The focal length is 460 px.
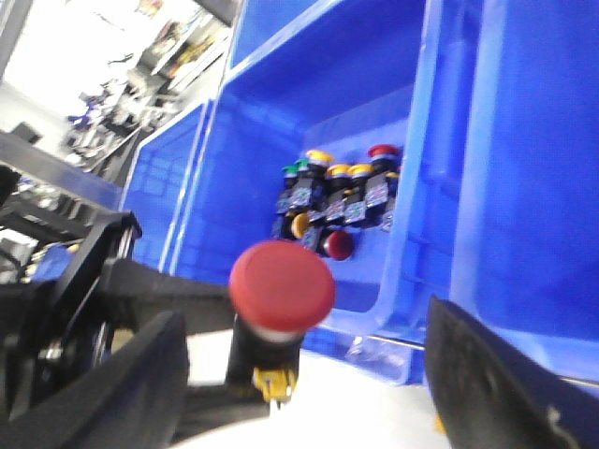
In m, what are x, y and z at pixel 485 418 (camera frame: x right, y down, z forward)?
(0.034, 0.037, 0.085)

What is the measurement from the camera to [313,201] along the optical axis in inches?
24.41

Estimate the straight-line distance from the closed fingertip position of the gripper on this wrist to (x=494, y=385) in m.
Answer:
0.048

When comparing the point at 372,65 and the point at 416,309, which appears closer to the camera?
the point at 416,309

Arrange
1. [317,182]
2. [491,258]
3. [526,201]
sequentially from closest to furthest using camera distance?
1. [491,258]
2. [526,201]
3. [317,182]

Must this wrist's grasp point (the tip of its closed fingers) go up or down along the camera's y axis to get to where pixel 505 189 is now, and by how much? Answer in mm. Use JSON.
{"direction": "up", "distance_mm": 46}

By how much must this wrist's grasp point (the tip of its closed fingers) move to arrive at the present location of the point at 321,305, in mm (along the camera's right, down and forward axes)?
(6, 0, 44)

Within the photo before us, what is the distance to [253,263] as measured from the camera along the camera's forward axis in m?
0.167

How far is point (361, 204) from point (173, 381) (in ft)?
1.533

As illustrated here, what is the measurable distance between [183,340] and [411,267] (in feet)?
0.691

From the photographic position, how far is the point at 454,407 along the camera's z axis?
99 millimetres

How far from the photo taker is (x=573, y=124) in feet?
1.020

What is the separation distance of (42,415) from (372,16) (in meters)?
0.481

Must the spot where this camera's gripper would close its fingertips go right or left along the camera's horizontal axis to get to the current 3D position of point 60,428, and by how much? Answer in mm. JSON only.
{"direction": "left", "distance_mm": 37}

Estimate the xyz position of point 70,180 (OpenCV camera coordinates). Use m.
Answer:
(-0.502, -0.075, 1.032)

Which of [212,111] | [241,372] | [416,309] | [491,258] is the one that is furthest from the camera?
[212,111]

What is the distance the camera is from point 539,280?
0.270m

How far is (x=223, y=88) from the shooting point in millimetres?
682

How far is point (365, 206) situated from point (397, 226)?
252mm

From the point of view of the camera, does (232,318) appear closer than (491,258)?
Yes

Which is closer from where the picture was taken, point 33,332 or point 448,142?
point 33,332

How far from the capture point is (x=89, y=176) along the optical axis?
1.053 meters

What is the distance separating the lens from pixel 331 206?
1.975 ft

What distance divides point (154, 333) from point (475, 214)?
0.202 m

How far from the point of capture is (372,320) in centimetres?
29.1

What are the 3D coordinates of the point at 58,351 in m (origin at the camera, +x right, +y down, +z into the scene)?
(-0.094, 0.054, 0.183)

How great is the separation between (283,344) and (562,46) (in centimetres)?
28.5
